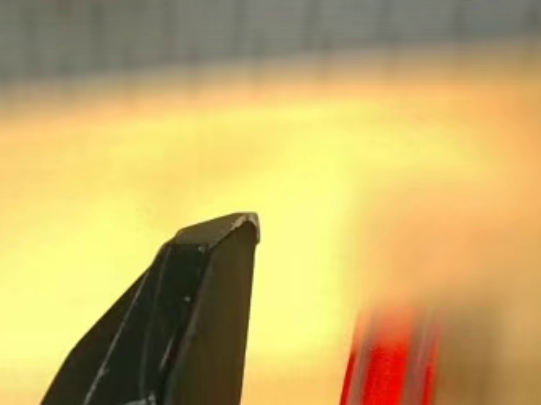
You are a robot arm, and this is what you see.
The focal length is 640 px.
Checking: how far is the point at x=178, y=244 from my camera right now?
0.085 m.
Checking: how far is the point at x=155, y=349 from my camera right now?
0.069 m.
Checking: how far is the point at x=152, y=391 from my camera right now?
0.065 m.
Checking: how far is the point at x=120, y=26 from my camera right now?
0.227 m.
Checking: how far is the point at x=328, y=26 from my camera right now?
0.216 m.
Checking: how far is the point at x=181, y=291 from my camera right now?
0.076 m.
